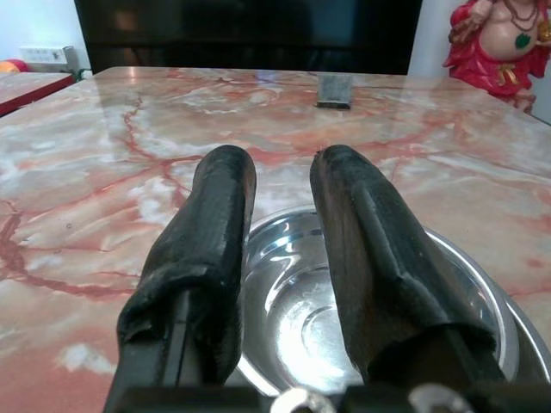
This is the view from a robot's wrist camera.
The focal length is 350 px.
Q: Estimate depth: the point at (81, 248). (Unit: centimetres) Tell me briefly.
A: From the lens, the point at (81, 248) is about 27.2 cm away.
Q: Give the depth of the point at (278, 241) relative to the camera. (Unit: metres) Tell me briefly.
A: From the viewpoint of this photo, the point at (278, 241) is 0.227 m away.
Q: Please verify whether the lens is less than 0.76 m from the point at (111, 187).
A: Yes
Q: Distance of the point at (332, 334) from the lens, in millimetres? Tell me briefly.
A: The camera sees the point at (332, 334) at a depth of 204 mm.
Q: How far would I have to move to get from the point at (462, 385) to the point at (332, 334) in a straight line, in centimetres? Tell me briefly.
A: The distance from the point at (462, 385) to the point at (332, 334) is 15.1 cm.
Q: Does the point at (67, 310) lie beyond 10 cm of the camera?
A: Yes
